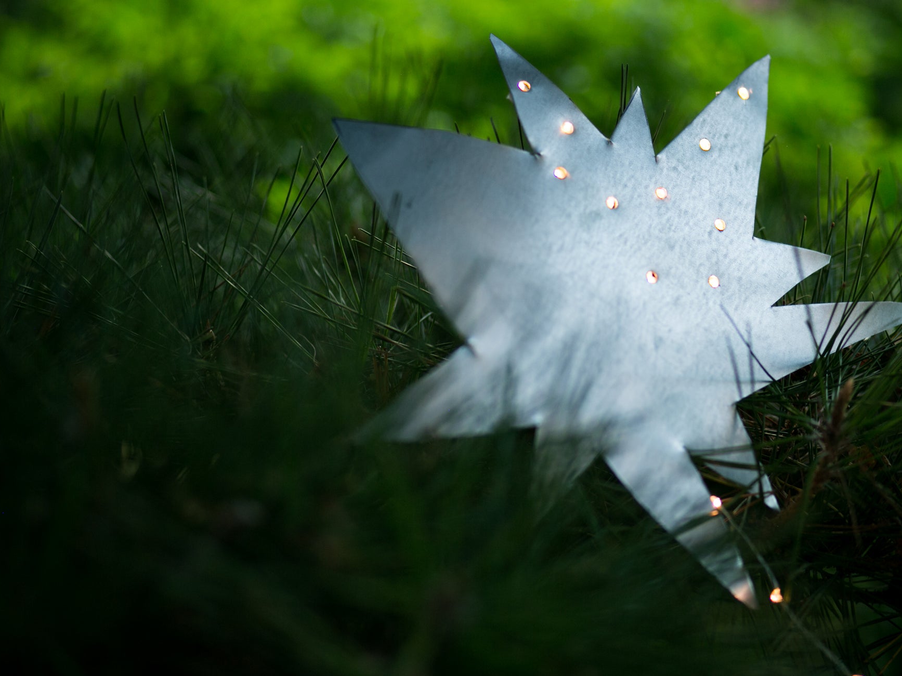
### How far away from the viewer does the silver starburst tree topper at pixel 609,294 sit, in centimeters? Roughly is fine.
47 cm from the camera.

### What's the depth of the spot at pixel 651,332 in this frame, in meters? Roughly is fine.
It's 0.48 m away.

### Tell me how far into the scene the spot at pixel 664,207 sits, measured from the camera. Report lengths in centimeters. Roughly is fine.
50 cm or so.

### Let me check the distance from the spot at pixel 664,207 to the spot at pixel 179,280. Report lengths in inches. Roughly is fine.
Approximately 10 in.

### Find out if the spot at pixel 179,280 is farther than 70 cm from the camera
no

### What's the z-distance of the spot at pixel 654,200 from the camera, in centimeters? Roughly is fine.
50 cm, roughly.

